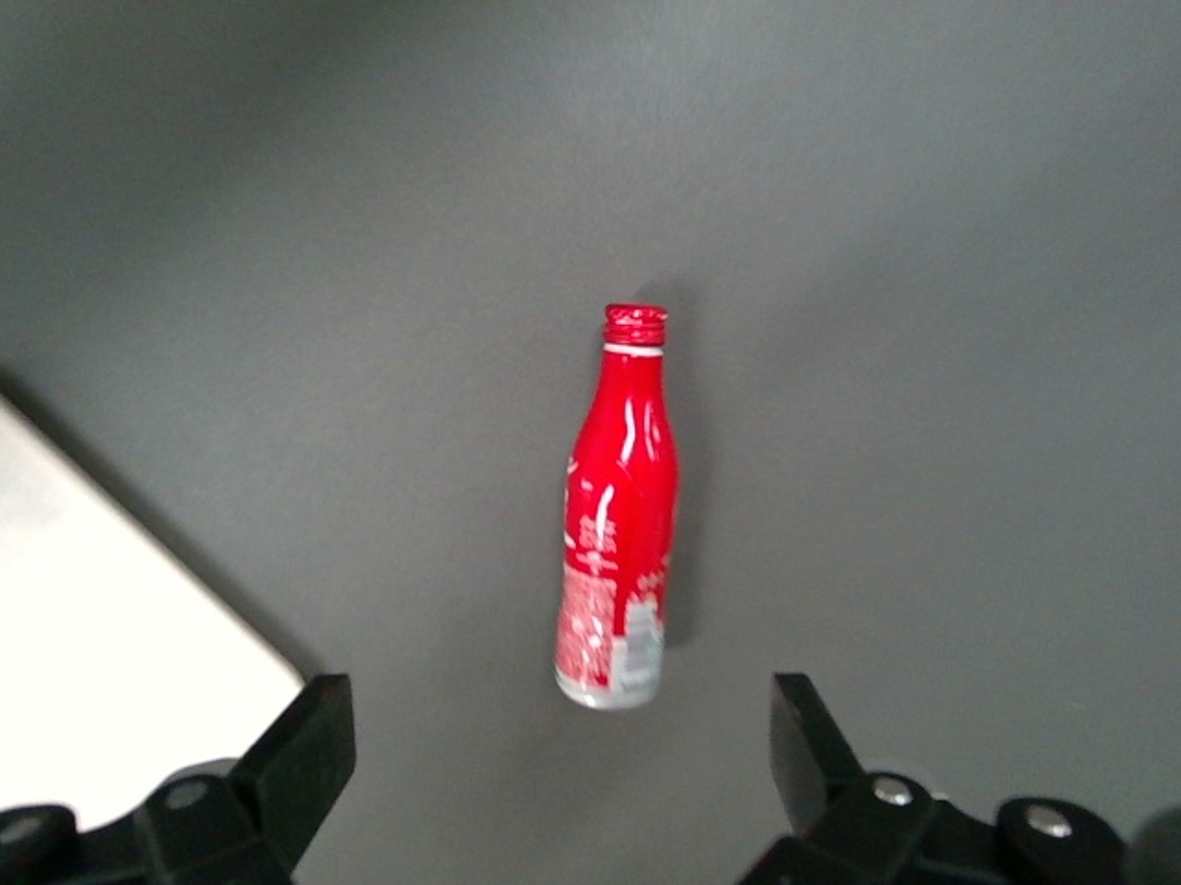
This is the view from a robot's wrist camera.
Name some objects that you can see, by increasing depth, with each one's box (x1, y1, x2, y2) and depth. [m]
- red bottle: [555, 304, 677, 710]; 0.293 m
- white board: [0, 398, 303, 830]; 0.365 m

